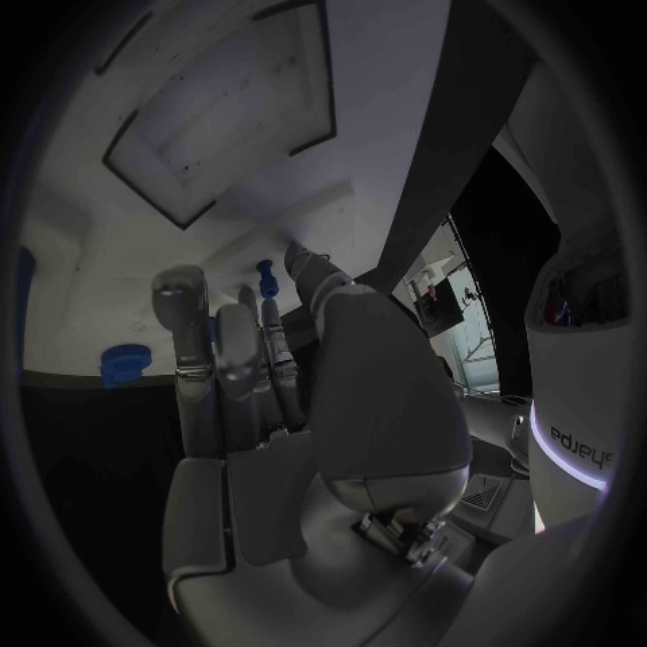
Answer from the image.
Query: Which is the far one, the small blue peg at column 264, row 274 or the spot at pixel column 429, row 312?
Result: the spot at pixel column 429, row 312
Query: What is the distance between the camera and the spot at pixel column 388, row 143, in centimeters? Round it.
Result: 8 cm
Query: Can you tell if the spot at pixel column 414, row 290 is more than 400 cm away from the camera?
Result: nope
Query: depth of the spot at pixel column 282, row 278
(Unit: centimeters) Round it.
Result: 16 cm
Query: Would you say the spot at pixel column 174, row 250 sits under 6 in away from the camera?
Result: yep
